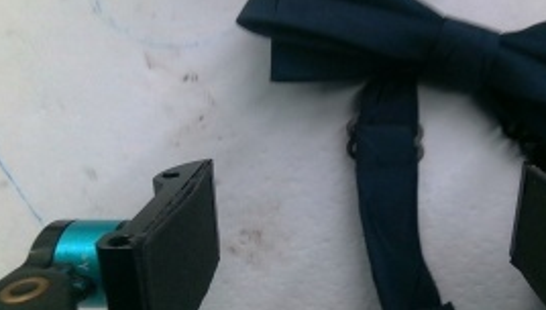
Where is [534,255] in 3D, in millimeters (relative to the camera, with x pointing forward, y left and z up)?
(85, -54, -21)

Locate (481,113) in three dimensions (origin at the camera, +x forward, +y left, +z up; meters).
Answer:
(0.126, -0.062, 0.013)

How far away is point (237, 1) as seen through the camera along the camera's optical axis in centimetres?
15.0

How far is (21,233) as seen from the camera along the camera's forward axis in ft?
0.452

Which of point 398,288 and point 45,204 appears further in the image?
point 45,204

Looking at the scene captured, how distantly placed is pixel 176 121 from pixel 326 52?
0.171 ft

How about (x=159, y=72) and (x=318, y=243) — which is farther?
(x=159, y=72)

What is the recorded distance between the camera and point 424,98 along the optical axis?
5.12 inches

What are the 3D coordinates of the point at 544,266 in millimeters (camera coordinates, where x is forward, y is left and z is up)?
(81, -54, -22)

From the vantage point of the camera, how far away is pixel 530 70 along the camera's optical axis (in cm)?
10.9

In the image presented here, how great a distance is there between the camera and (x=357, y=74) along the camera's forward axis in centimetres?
12.4

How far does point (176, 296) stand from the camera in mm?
79

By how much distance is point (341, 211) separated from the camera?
0.124 meters

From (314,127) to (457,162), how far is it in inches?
1.69

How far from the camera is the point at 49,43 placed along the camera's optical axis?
6.16 inches

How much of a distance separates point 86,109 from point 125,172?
0.026 metres

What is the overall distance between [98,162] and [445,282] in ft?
0.352

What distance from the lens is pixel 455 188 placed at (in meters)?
0.121

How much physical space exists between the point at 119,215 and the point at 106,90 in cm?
4.1

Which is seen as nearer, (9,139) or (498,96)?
(498,96)
